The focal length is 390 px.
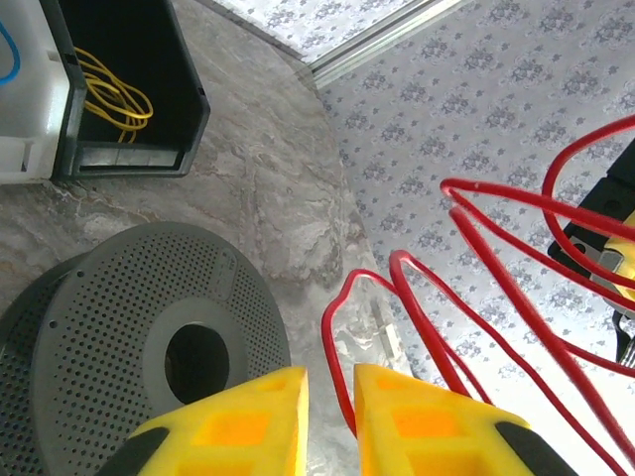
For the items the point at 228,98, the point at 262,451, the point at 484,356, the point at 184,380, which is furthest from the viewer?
the point at 484,356

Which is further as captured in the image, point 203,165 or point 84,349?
point 203,165

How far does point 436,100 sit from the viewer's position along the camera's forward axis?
75.5 centimetres

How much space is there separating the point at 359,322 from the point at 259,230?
0.816ft

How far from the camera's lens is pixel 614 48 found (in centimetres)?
62.2

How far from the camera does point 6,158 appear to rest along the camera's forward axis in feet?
0.729

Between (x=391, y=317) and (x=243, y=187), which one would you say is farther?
(x=391, y=317)

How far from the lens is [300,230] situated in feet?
1.814

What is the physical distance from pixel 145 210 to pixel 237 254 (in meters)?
0.095

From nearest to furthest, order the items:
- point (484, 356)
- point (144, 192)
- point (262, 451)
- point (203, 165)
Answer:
point (262, 451) → point (144, 192) → point (203, 165) → point (484, 356)

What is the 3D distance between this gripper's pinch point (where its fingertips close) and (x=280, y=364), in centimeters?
24.7

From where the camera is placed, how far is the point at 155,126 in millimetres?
349

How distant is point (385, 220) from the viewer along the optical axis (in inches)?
32.50

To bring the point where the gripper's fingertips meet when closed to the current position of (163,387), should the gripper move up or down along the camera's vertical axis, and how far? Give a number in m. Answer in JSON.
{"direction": "down", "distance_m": 0.054}

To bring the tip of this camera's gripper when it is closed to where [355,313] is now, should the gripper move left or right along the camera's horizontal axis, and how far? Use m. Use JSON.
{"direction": "right", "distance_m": 0.052}

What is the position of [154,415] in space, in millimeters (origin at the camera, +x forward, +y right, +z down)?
(221, -96, 101)

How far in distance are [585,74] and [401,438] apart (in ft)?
2.574

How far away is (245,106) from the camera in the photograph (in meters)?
0.531

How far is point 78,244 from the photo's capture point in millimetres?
282

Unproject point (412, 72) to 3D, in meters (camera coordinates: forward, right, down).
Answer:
(0.769, 0.179, -0.329)

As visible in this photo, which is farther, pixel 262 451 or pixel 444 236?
pixel 444 236

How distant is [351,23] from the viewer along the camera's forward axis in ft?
2.392

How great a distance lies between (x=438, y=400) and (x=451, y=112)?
2.498ft

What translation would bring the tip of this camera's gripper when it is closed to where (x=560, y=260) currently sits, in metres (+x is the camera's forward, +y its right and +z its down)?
(0.092, 0.113, -0.025)

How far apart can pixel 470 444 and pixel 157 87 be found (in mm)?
367

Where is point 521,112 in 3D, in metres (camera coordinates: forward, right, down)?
(0.692, 0.357, -0.226)

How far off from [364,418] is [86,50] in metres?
0.387
